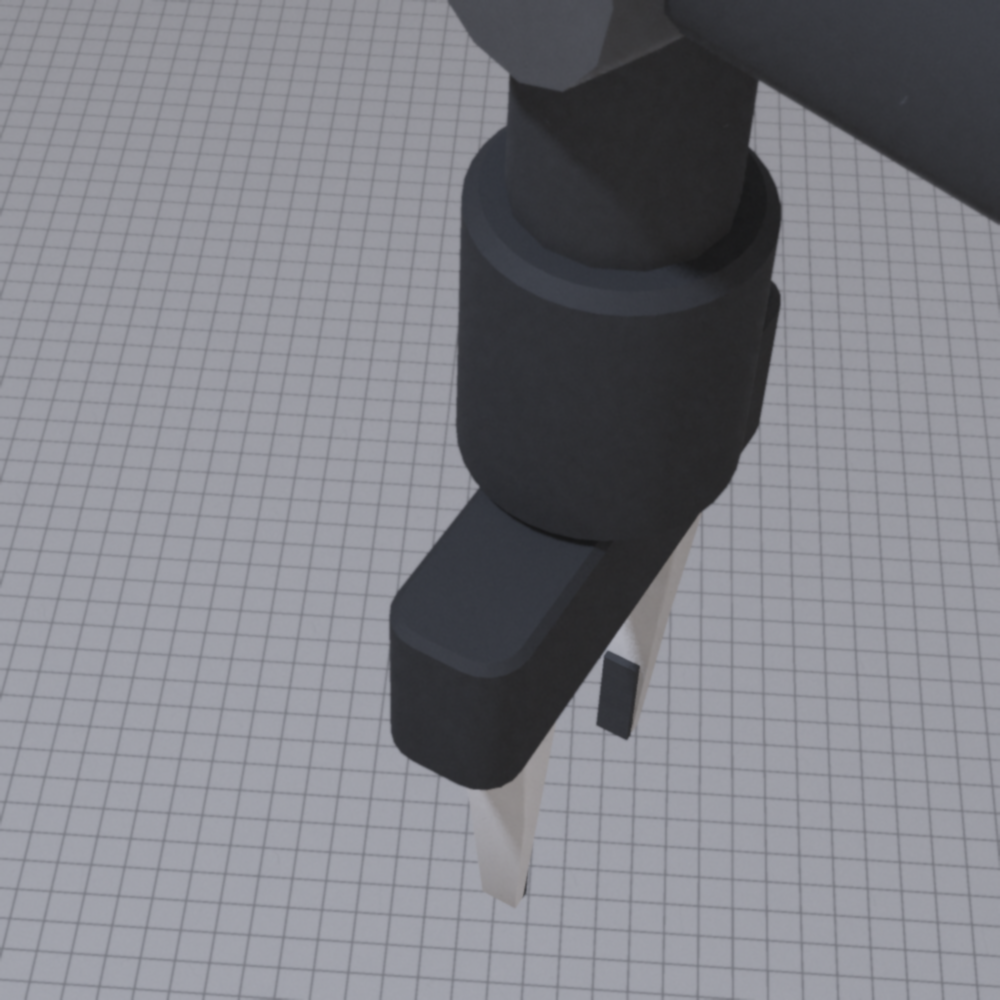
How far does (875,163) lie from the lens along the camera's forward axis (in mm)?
2222

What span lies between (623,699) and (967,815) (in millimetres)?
1197

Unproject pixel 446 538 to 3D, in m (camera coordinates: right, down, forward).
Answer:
(-0.010, 0.008, 0.439)

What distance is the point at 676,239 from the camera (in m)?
0.387

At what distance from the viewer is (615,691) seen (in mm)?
565

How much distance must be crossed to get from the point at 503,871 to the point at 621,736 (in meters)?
0.062

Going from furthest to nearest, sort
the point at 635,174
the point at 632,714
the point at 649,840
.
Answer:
the point at 649,840 > the point at 632,714 > the point at 635,174

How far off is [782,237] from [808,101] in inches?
72.97

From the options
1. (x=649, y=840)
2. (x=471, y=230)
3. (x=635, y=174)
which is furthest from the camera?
(x=649, y=840)

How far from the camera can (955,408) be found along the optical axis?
1.994m

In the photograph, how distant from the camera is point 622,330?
0.391 meters

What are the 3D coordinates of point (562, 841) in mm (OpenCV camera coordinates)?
(47, 256, 1679)

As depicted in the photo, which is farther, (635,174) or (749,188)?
(749,188)

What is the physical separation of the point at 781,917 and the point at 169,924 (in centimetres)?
44.6

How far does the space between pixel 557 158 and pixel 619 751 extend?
4.543 ft

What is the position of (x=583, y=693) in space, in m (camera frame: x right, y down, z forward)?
(0.066, 0.153, 1.773)

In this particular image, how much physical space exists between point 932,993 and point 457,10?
1348mm

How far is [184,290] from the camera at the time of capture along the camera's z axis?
2079 millimetres

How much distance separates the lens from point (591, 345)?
1.293ft

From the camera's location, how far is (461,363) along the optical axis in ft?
1.410

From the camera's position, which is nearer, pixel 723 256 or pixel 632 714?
pixel 723 256

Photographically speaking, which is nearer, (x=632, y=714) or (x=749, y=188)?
(x=749, y=188)

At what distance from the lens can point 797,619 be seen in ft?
5.996
